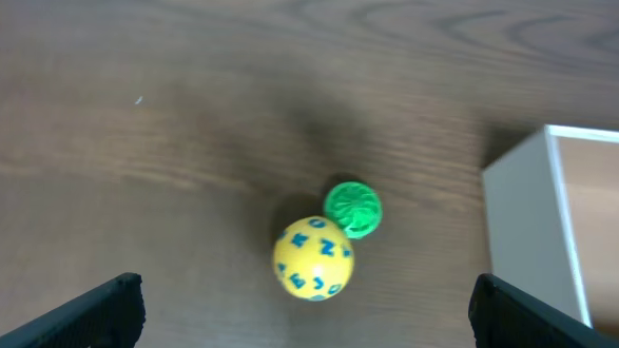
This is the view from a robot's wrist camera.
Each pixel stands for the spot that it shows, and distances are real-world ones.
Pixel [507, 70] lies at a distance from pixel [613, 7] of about 206 mm.
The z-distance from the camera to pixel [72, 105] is 361 mm.
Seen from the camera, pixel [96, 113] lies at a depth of 360 mm.
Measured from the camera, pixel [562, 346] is 63 mm away.
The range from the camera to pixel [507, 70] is 419 mm.
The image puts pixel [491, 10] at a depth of 456 mm.
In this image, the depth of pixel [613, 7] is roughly 472 mm.
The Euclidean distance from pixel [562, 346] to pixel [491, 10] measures 505 mm.
